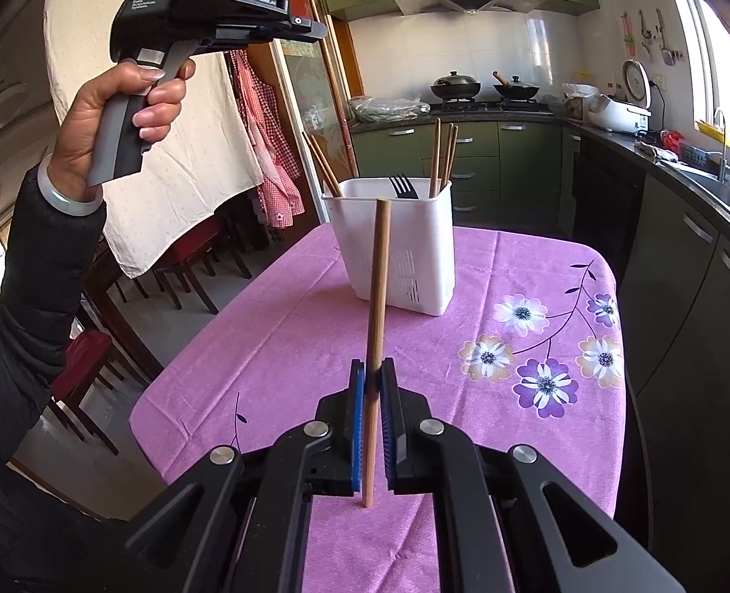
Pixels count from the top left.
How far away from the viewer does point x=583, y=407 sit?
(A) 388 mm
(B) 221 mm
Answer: B
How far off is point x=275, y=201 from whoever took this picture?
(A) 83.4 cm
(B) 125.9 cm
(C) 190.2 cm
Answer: B
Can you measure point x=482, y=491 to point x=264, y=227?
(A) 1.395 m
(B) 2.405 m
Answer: B
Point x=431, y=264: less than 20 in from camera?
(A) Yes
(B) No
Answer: A
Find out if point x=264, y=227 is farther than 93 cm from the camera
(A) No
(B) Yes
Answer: B
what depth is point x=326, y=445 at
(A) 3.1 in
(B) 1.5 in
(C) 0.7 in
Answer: A
